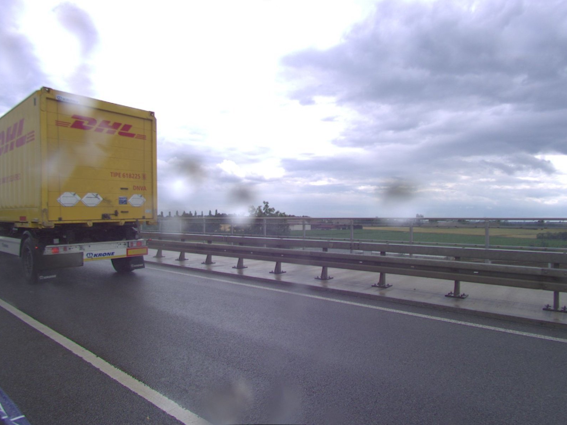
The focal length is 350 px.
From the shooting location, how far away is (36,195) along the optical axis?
695 centimetres

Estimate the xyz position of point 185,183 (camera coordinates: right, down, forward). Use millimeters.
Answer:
(-1991, -561, 7086)

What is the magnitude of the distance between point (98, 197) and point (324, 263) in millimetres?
4432

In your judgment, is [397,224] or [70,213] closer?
[70,213]

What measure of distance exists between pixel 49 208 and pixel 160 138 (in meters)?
2.41

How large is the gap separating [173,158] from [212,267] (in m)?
3.69

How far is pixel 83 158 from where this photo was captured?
17.9 feet

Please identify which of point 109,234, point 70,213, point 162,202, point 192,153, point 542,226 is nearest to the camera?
point 70,213

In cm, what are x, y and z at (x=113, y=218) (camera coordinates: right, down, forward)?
(-291, 10, 594)

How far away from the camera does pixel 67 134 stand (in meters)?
5.74

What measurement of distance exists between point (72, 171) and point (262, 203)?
153ft

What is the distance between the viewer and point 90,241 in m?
5.99

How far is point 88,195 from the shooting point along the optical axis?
5.49m

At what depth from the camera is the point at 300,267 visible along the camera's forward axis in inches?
372

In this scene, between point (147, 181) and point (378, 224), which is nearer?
point (147, 181)

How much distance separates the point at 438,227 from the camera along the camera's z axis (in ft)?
30.8

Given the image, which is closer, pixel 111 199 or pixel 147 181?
pixel 111 199

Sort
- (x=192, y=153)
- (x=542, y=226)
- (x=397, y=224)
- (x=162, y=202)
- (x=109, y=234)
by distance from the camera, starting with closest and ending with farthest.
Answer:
(x=109, y=234)
(x=162, y=202)
(x=192, y=153)
(x=542, y=226)
(x=397, y=224)

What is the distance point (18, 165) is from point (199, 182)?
4246 mm

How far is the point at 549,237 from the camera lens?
7.97 m

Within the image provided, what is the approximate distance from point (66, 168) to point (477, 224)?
898 cm

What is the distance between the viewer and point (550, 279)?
5.13m

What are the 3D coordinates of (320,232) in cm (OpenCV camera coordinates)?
(181, 95, 1776)
